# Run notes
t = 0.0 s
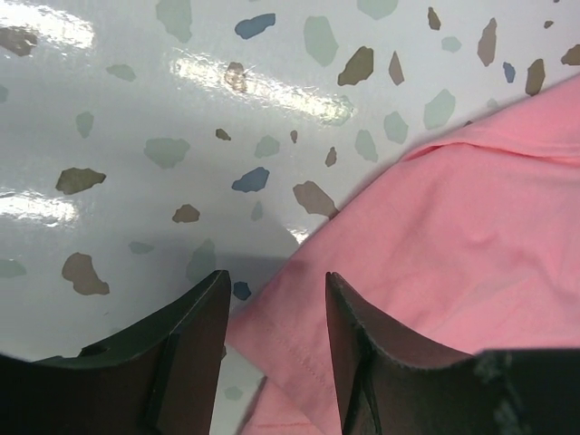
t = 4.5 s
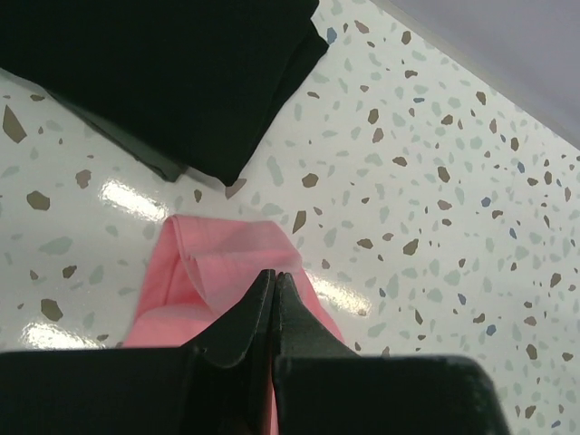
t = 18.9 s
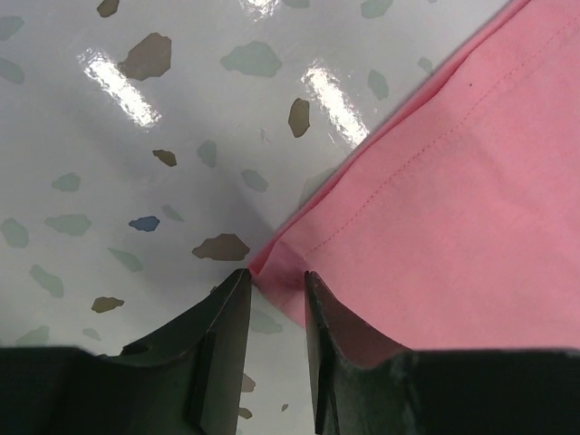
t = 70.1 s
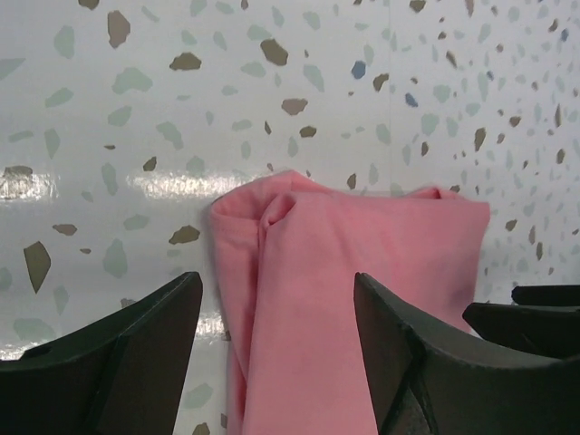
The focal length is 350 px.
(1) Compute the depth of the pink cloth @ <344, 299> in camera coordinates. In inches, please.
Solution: 9.8 inches.
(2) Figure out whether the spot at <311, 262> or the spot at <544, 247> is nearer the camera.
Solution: The spot at <311, 262>.
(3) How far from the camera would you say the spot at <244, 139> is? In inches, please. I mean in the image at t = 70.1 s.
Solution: 9.3 inches.
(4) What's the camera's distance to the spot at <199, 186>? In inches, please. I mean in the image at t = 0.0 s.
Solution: 5.4 inches.
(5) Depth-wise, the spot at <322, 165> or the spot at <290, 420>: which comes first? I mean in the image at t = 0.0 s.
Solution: The spot at <322, 165>.
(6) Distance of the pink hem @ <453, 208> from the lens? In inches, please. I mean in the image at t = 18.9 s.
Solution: 6.2 inches.
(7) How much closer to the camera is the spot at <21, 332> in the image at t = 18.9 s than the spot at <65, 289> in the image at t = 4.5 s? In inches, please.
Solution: 6.0 inches.
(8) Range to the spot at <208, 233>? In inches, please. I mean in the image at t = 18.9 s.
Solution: 5.6 inches.
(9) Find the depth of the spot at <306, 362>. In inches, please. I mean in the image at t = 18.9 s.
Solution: 6.8 inches.
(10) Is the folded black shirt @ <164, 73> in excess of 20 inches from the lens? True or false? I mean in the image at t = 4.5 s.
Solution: False.
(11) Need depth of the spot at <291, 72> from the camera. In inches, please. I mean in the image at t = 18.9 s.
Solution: 4.9 inches.
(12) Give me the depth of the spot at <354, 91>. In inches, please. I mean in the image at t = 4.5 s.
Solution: 15.9 inches.
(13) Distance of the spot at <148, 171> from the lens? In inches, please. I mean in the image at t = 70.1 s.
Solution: 8.3 inches.
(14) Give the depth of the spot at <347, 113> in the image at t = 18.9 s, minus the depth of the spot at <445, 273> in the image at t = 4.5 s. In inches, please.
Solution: -11.0 inches.
